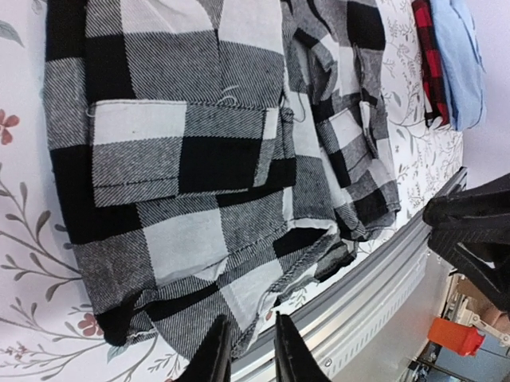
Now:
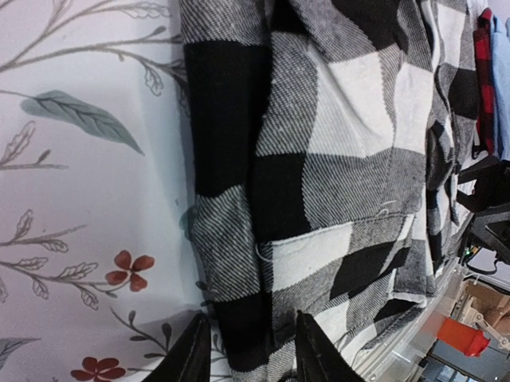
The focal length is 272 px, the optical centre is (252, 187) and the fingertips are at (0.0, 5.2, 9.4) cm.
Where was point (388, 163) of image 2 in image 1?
[217, 47]
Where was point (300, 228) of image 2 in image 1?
[125, 95]
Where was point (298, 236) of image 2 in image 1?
[119, 100]
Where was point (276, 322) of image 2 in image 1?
[95, 176]
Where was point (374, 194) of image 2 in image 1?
[208, 77]
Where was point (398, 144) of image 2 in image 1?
[239, 39]
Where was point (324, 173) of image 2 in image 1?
[145, 52]
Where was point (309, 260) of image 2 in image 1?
[133, 124]
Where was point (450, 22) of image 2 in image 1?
out of view
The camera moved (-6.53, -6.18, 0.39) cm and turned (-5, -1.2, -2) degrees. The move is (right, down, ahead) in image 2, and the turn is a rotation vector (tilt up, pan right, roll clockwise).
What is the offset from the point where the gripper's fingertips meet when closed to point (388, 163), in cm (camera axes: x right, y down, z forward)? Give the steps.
Match in image 1: (217, 47)
Lens distortion: too large to triangulate
Depth by eye ≈ 10.4 cm
Right of the camera ≈ 5.7 cm
Down from the camera ≈ -1.0 cm
From the fingertips = (right, down, depth) - fingertips = (5.7, -1.0, 10.4) - (0.0, 5.2, 9.4) = (5.7, -6.2, 1.0) cm
If I closed now, would that point be between the fingertips? no
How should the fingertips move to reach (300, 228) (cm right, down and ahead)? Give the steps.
Match in image 1: (125, 95)
Lens distortion: too large to triangulate
Depth by eye ≈ 9.0 cm
Right of the camera = (x - centre x) · depth / focal length = (300 - 252) · 9.0 / 272 = 1.6 cm
Down from the camera = (y - centre y) · depth / focal length = (228 - 187) · 9.0 / 272 = 1.4 cm
From the fingertips = (right, down, depth) - fingertips = (1.6, 1.4, 9.0) - (0.0, 5.2, 9.4) = (1.6, -3.8, -0.4) cm
If I closed now, would that point be between the fingertips? no
